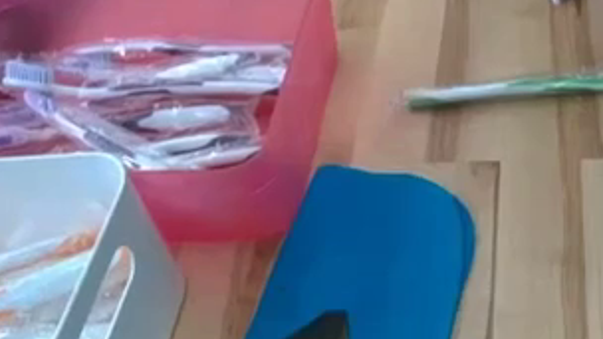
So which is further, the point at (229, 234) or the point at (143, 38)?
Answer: I think the point at (143, 38).
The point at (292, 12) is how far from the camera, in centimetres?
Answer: Roughly 44.8cm from the viewpoint.
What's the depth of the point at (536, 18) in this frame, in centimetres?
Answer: Approximately 41.8cm.
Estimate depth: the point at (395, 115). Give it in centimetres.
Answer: The point at (395, 115) sits about 39.6cm away.
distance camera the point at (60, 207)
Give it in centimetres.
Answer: Looks like 34.2cm.
